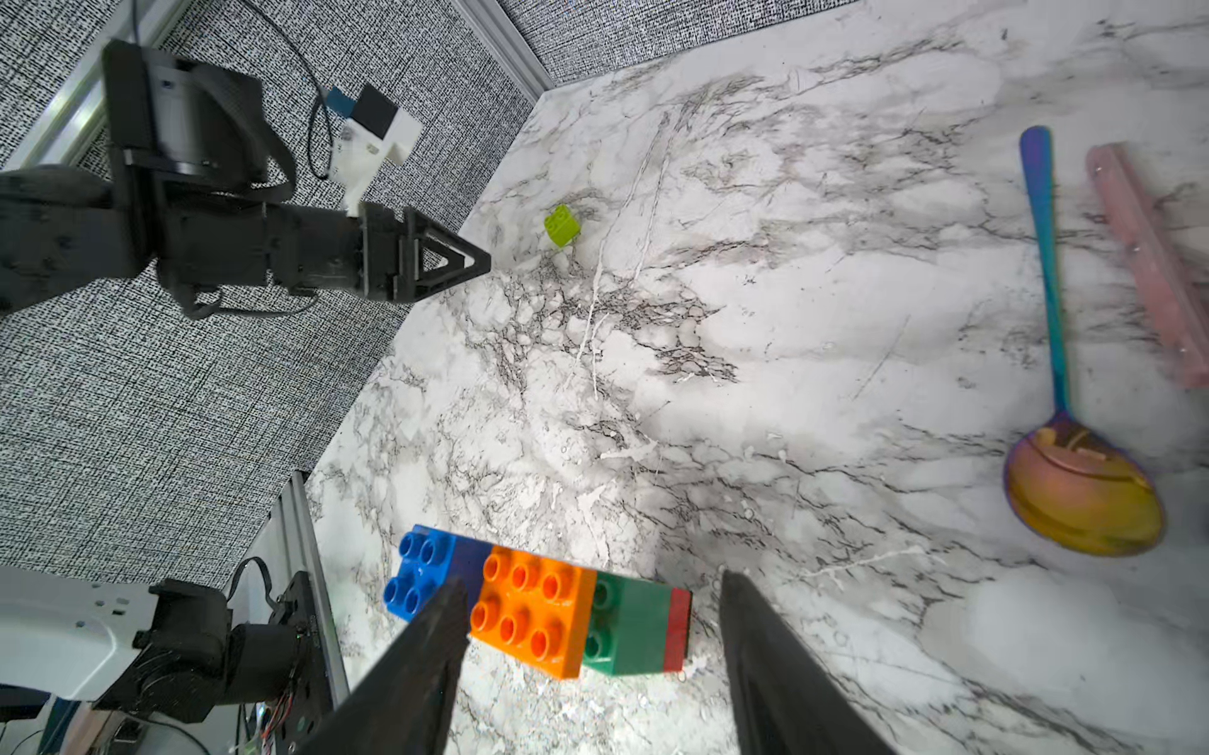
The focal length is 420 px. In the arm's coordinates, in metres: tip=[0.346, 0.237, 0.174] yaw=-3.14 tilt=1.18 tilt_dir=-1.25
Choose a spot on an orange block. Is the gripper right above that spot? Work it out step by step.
Orange block: pixel (533, 614)
Spot straight below the gripper: (793, 650)
Gap right in the image ≈ -0.055 m
Gap up in the image ≈ 0.006 m
Image right, in the arm's axes = (cos(yaw), sin(yaw)) = (cos(-3.14), sin(-3.14)) = (-1.000, -0.002)
Image up, in the arm's axes = (-sin(yaw), cos(yaw)) = (0.002, -1.000)
Move = gap right · image right + gap up · image up = -0.055 · (-1.000, -0.002) + 0.006 · (0.002, -1.000) = (0.055, -0.006) m
New position = tip + move = (0.346, 0.237) + (0.055, -0.006) = (0.401, 0.231) m
Distance to move = √(0.055² + (-0.006)²) = 0.055 m
Lined up (within 0.02 m)? 0.055 ≥ 0.02, so no
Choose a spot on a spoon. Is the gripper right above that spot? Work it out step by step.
Spoon: pixel (1054, 326)
Spot straight below the gripper: (793, 650)
Gap right in the image ≈ 0.144 m
Gap up in the image ≈ 0.113 m
Image right, in the arm's axes = (cos(yaw), sin(yaw)) = (cos(-3.14), sin(-3.14)) = (-1.000, -0.002)
Image up, in the arm's axes = (-sin(yaw), cos(yaw)) = (0.002, -1.000)
Move = gap right · image right + gap up · image up = 0.144 · (-1.000, -0.002) + 0.113 · (0.002, -1.000) = (-0.144, -0.113) m
New position = tip + move = (0.346, 0.237) + (-0.144, -0.113) = (0.202, 0.124) m
Distance to move = √((-0.144)² + (-0.113)²) = 0.183 m
Lined up (within 0.02 m)? 0.183 ≥ 0.02, so no
